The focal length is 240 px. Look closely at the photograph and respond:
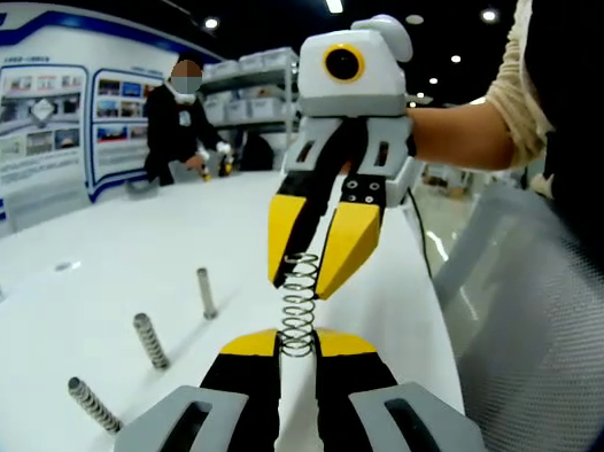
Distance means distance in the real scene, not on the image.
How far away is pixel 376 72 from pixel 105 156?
2396mm

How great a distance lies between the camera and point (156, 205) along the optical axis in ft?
2.449

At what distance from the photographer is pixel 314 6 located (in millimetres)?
2243

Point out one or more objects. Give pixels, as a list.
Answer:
- spring (297, 304)

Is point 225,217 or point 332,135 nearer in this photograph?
point 332,135

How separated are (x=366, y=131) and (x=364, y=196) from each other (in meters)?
0.064

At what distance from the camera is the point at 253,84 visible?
2.502 m

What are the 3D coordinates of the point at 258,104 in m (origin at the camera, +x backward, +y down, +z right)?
(-2.366, -1.304, -0.455)

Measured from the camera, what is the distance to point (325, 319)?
0.245 m

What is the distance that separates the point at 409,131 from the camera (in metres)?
0.142

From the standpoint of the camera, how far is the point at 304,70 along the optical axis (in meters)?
0.142

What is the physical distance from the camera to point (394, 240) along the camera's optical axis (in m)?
0.459

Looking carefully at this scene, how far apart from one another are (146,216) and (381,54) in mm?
721

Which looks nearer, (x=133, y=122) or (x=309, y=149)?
(x=309, y=149)

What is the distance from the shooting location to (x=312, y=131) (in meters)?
0.165

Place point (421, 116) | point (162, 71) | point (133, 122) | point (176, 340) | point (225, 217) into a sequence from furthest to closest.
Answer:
point (162, 71) > point (133, 122) > point (225, 217) > point (421, 116) > point (176, 340)

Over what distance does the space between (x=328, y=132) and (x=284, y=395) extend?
0.197 meters

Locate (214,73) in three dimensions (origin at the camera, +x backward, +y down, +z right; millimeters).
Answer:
(-2286, -1757, -1002)
